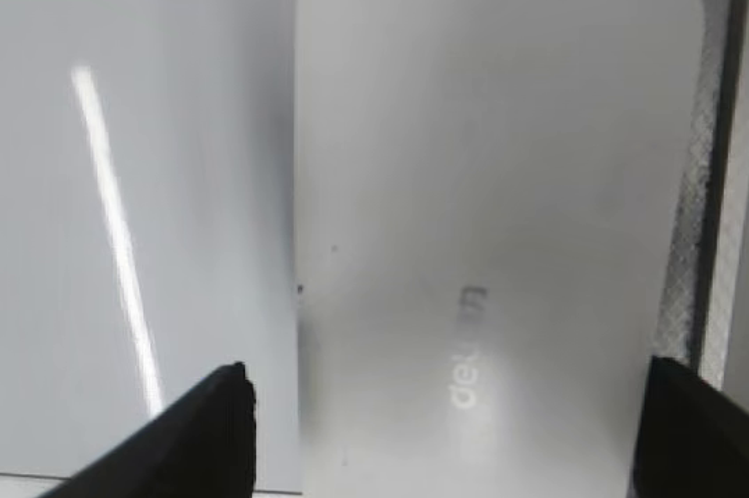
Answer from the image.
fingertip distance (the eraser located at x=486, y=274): 2.8 centimetres
